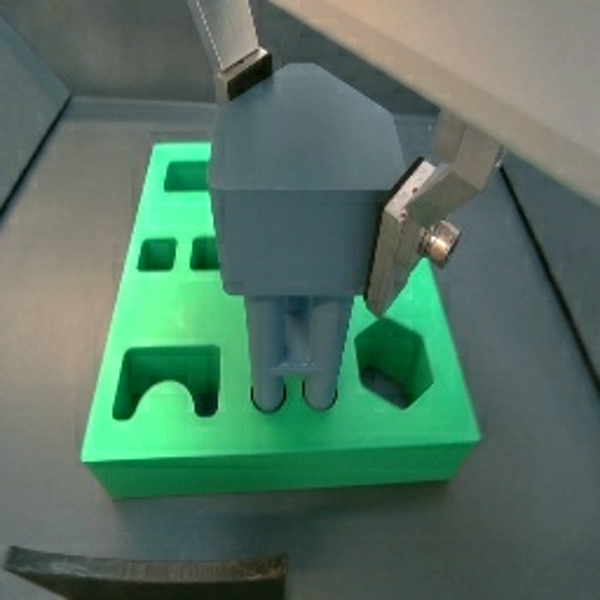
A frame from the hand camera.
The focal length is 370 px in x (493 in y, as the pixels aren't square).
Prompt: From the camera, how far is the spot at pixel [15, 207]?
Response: Roughly 360 mm.

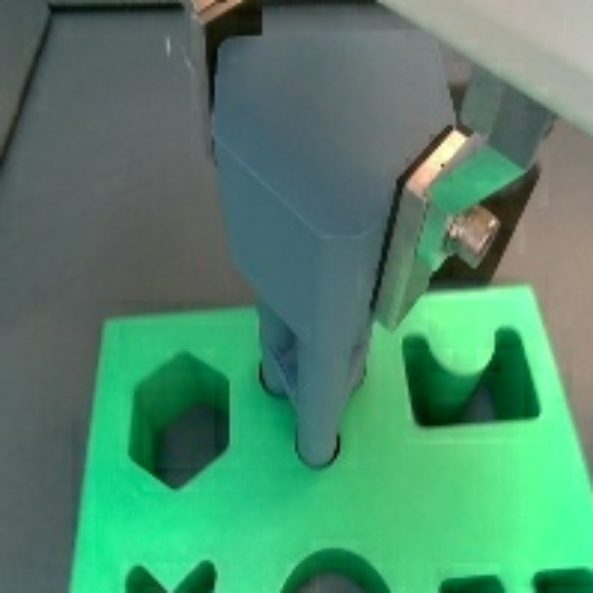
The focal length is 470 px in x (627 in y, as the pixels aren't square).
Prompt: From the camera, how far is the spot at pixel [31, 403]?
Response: Roughly 281 mm.

